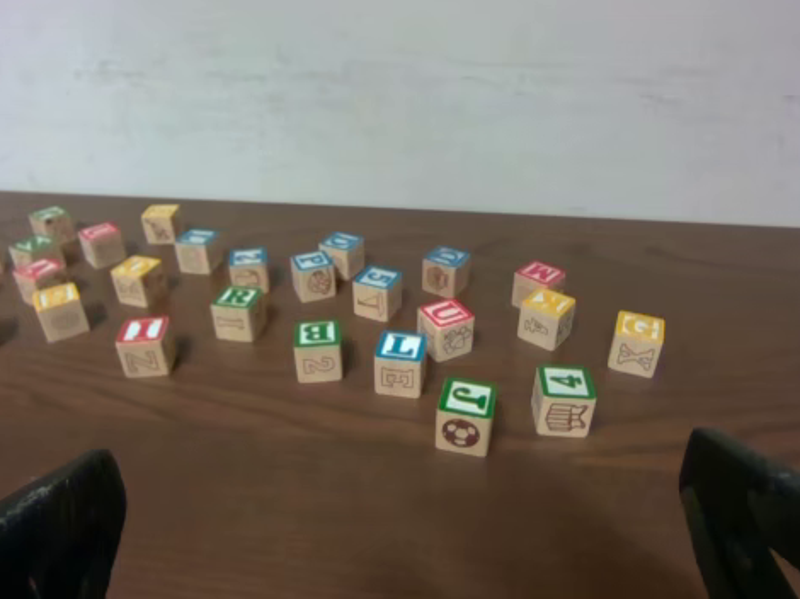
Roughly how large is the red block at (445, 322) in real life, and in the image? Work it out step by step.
Real size ≈ 4.2 cm
Endpoints: (445, 300), (445, 359)
Apparent size = 359 − 300 = 59 px
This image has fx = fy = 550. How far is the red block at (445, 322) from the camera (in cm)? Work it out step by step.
Distance = focal length × real size ÷ apparent size = 550 × 4.2 ÷ 59 = 39.2 cm
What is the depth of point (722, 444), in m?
0.086
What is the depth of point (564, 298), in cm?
40.0
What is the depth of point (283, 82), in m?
0.578
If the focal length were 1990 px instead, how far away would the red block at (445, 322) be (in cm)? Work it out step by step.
Distance = focal length × real size ÷ apparent size = 1990 × 4.2 ÷ 59 = 141.7 cm
